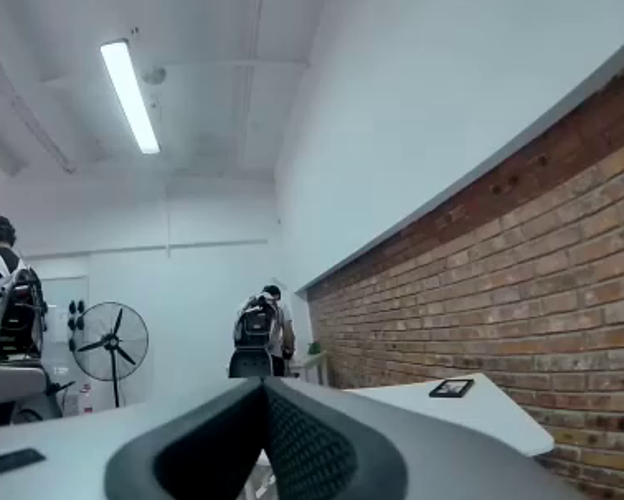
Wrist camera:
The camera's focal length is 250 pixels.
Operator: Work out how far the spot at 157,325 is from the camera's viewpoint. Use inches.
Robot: 92.6 inches from the camera.
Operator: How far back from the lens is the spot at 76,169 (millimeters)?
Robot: Depth: 2474 millimeters.
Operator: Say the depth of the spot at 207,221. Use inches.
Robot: Somewhere near 114.3 inches.
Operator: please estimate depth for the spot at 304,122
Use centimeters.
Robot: Looks like 208.7 centimeters.
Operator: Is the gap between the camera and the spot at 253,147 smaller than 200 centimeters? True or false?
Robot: false
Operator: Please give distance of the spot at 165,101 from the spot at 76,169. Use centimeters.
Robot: Around 196.0 centimeters.
